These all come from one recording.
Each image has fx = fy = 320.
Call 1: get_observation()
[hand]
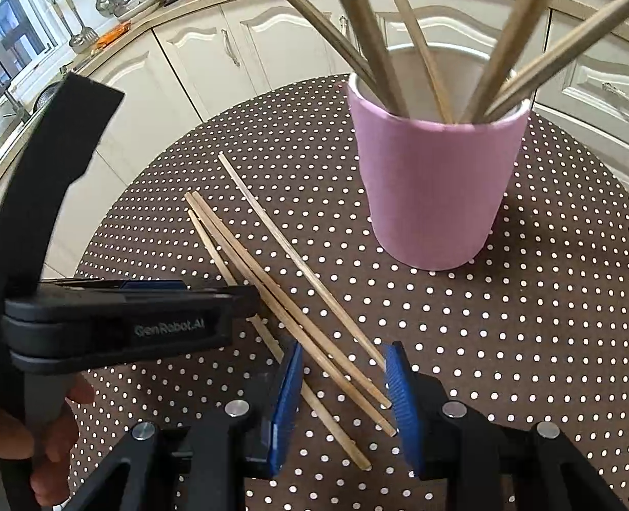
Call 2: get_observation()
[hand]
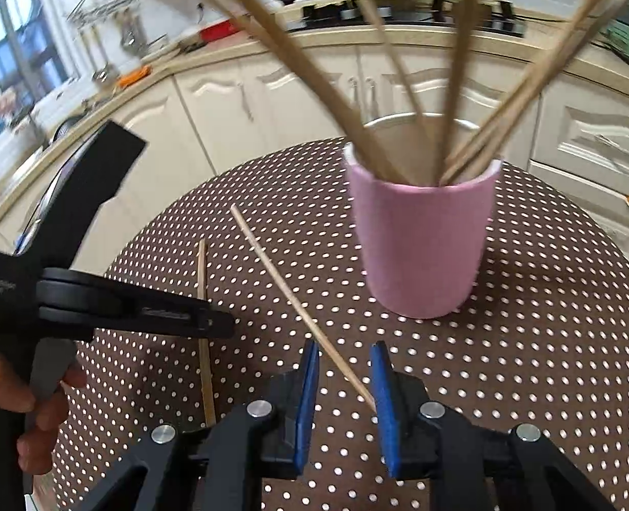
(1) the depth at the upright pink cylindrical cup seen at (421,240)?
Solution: roughly 14.5 centimetres
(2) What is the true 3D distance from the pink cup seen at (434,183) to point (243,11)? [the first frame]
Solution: roughly 83.9 centimetres
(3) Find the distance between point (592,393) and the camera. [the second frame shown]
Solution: roughly 12.5 centimetres
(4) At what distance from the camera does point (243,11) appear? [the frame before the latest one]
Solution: roughly 63.3 centimetres
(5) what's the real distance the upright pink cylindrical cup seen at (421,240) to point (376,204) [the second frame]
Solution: roughly 2.8 centimetres
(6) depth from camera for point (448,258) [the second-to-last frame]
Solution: roughly 16.6 centimetres
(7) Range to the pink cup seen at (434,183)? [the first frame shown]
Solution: roughly 11.8 centimetres
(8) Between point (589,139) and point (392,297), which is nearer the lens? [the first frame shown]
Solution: point (392,297)
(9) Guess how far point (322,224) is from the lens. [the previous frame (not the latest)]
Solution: roughly 21.5 centimetres
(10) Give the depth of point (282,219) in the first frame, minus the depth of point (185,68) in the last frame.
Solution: -68.9 centimetres
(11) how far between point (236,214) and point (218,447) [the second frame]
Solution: roughly 27.6 centimetres
